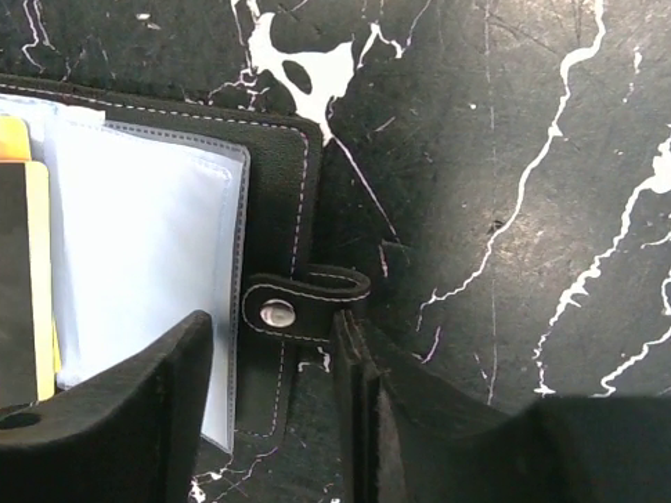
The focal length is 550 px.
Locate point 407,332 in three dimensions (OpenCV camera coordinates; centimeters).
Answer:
(2.1, 2.4, 16.2)

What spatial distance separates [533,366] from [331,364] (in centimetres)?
5.9

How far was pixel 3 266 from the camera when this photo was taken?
15.0 centimetres

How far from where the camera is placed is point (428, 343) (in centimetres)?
16.3

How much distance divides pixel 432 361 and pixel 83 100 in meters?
0.125

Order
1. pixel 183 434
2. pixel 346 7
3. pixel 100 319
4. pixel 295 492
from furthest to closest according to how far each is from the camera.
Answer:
pixel 295 492, pixel 100 319, pixel 346 7, pixel 183 434

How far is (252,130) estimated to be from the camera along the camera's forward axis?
143 millimetres

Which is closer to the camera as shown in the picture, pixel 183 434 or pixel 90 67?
pixel 183 434

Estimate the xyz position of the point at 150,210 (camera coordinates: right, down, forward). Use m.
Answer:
(-0.050, -0.011, 0.145)

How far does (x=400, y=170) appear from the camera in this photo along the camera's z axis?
0.473 ft

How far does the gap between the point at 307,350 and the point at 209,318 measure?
0.136 ft

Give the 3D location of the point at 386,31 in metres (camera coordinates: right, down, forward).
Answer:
(0.012, -0.053, 0.132)

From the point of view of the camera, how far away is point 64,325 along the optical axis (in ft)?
0.538

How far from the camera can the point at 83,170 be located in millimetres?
145

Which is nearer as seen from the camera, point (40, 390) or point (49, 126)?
point (49, 126)

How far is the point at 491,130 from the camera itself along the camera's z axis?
0.451 feet

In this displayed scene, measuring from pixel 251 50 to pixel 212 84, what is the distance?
1.4 centimetres

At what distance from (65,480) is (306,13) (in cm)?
11.6

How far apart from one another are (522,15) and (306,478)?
0.514ft

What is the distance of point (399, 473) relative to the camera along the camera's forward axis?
61 millimetres

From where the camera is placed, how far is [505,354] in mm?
161

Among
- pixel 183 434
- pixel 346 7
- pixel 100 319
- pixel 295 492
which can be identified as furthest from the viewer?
pixel 295 492
